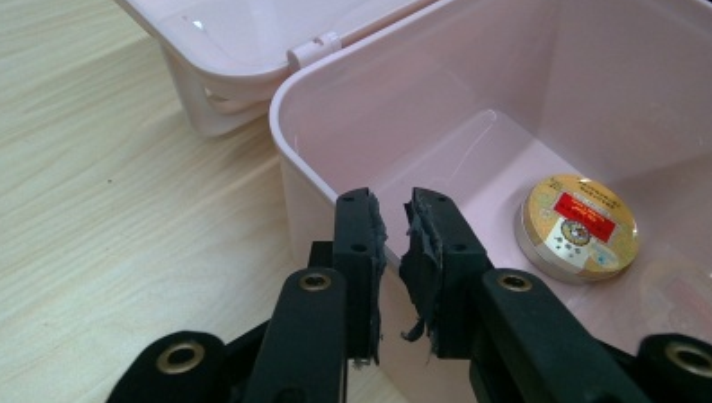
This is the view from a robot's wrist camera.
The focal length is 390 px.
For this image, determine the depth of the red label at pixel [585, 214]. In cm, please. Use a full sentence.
The camera is separated from the red label at pixel [585, 214] by 24.1 cm.

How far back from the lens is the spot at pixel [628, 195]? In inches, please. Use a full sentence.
From the viewpoint of this photo, the spot at pixel [628, 195] is 10.5 in away.

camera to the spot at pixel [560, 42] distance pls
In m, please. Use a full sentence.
The spot at pixel [560, 42] is at a depth of 0.247 m.

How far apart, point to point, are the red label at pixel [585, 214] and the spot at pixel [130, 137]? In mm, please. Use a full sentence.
The direct distance between the red label at pixel [585, 214] and the spot at pixel [130, 137] works out to 303 mm.

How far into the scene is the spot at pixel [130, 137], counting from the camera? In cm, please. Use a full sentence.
Measured from the camera, the spot at pixel [130, 137] is 26.7 cm away.

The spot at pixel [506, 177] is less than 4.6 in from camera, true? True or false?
false

